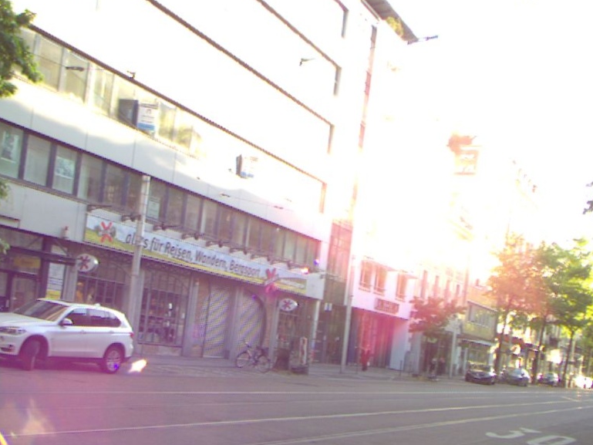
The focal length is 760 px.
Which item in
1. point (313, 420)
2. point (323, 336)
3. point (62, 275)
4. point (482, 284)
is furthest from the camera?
point (482, 284)

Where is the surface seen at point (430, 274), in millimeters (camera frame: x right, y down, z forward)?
(10024, 3853, 59202)

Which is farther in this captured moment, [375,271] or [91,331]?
[375,271]

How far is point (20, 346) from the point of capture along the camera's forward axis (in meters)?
17.2

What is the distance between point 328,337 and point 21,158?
27228 millimetres

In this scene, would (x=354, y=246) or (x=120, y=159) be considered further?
(x=354, y=246)

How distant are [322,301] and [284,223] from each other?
8607 millimetres

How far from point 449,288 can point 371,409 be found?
151 feet

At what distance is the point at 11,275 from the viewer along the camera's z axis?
23.6 m

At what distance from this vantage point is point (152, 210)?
1163 inches

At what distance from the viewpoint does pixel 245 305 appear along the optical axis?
36.9 m

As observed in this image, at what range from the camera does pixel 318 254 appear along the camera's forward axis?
138 ft

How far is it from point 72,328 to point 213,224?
21248 mm

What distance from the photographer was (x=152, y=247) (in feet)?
95.8

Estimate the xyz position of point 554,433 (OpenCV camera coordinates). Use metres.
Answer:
(6.65, 5.27, 20.08)

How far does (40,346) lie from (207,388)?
169 inches

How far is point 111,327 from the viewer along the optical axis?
20044 mm

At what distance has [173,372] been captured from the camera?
77.2ft

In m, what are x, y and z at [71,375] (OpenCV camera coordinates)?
(-5.60, 3.62, 18.17)

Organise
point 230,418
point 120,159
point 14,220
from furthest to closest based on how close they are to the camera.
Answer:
point 120,159 → point 14,220 → point 230,418

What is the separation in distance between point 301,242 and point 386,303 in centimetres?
1166

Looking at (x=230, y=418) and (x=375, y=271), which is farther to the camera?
(x=375, y=271)

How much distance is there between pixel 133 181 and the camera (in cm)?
3036
